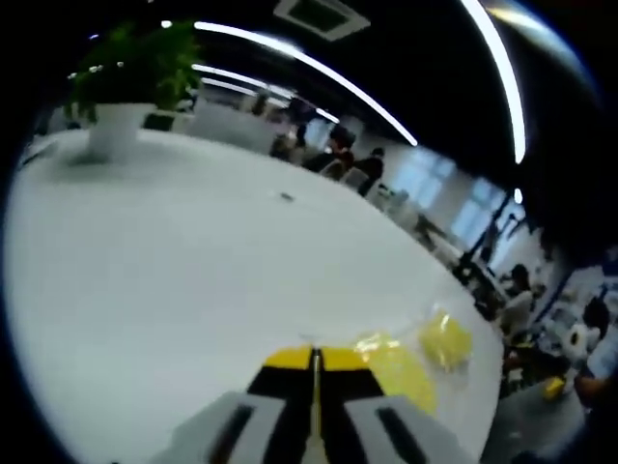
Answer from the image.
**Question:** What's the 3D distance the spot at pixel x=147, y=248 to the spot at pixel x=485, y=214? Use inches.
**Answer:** 185.7 in

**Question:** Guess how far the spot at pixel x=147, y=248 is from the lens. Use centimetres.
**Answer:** 14.7 cm

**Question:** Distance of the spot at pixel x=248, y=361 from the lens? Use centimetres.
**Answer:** 12.4 cm

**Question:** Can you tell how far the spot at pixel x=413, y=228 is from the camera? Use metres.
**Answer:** 4.199 m

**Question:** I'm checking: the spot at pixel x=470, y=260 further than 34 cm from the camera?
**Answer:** Yes

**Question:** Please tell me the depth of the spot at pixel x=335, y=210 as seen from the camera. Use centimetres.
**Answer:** 57.6 cm

